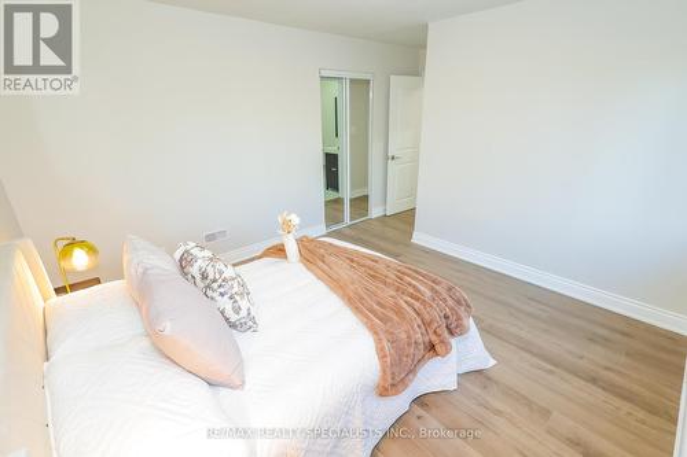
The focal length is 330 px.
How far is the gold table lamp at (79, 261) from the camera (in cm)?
176.3
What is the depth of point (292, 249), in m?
2.287
